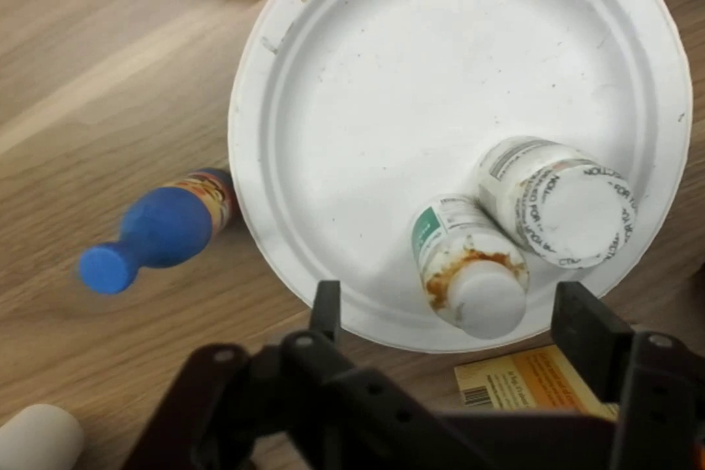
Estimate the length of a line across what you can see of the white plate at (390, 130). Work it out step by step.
Real span ~ 21.4 cm
Opposite edges: (234, 176), (681, 176)
Span in pixels = 681 - 234 = 447 px
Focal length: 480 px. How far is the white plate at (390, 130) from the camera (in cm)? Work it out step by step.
Depth = focal length * real span / span in pixels = 480 * 21.4 / 447 = 23.0 cm
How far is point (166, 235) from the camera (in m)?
0.18
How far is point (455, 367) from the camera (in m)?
0.28
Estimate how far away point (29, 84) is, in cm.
24.3
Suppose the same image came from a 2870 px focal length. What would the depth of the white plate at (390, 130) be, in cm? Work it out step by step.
Depth = focal length * real span / span in pixels = 2870 * 21.4 / 447 = 137.4 cm
